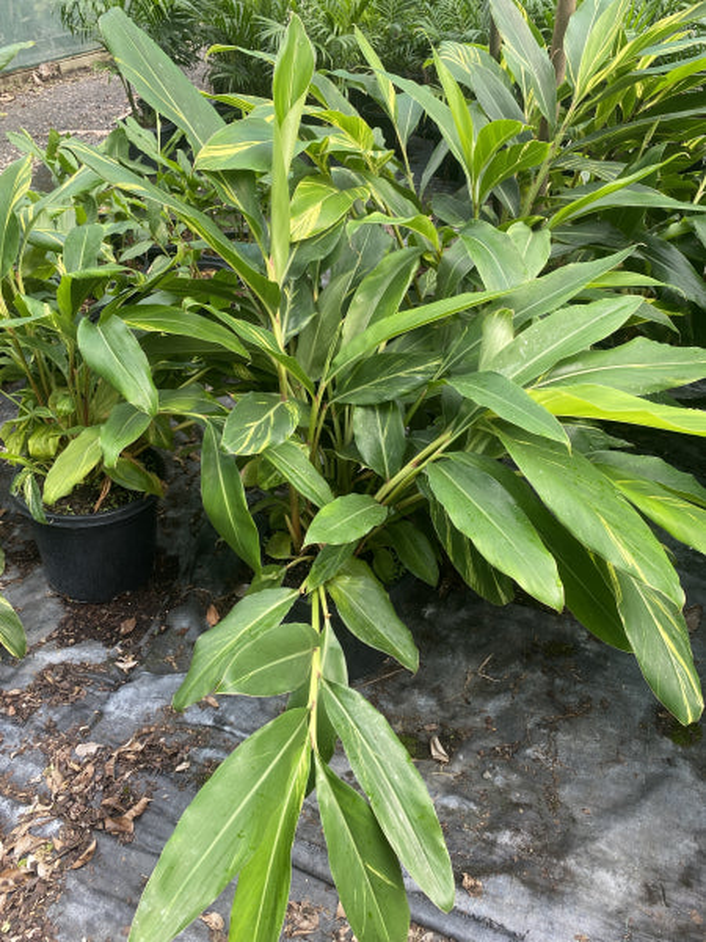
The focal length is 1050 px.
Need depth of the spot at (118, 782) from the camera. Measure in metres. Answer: roughly 1.88 meters
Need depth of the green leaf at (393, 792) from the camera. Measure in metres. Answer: roughly 1.36 meters
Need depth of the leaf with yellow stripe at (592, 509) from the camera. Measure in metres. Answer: roughly 1.34 meters
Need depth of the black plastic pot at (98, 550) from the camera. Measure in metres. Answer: roughly 2.16 meters
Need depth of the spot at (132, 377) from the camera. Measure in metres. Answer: roughly 1.61 meters
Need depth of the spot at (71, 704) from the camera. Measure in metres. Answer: roughly 2.05 meters
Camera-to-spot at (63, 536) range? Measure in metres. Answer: roughly 2.14 meters
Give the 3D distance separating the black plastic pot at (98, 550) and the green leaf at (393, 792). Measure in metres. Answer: roughly 1.01 meters
